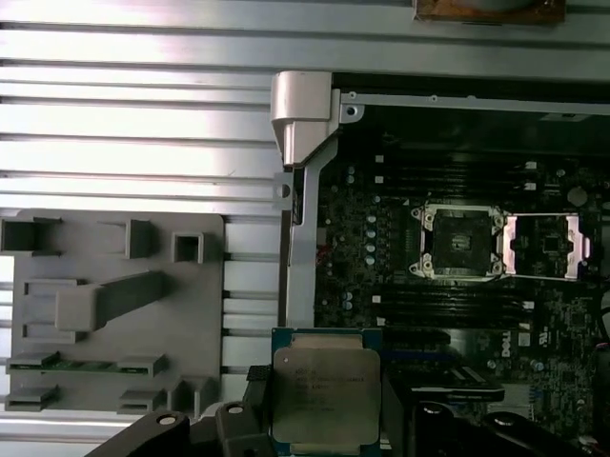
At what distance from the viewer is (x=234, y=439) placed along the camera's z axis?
9.2 centimetres

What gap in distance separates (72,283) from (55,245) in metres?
0.048

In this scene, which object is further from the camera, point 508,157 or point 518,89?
point 508,157

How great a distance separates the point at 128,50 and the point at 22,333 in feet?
1.029

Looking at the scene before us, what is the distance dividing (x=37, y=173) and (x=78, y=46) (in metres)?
0.144

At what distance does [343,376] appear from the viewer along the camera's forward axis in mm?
149

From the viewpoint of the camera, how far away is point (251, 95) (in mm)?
401

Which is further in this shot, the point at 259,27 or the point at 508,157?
the point at 259,27

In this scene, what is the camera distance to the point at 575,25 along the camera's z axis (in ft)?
1.319

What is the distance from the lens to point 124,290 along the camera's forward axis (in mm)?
305

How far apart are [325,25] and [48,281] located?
1.285 ft

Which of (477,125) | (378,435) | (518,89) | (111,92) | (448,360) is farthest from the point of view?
(111,92)

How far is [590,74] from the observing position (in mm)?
402

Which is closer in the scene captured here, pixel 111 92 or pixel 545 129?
pixel 545 129

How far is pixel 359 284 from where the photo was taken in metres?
0.376

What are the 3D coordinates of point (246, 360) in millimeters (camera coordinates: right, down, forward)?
(-60, 134, 396)

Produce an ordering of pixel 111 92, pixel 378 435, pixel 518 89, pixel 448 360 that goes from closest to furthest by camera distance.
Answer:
pixel 378 435 → pixel 518 89 → pixel 448 360 → pixel 111 92

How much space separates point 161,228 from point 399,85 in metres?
0.277

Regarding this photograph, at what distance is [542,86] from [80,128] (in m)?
0.422

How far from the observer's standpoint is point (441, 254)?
14.77 inches

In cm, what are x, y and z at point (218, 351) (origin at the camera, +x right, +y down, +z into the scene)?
(-8.8, 12.4, 39.2)

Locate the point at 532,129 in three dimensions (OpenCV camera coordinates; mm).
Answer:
(170, -76, 279)

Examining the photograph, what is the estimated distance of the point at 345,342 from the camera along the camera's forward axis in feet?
0.507
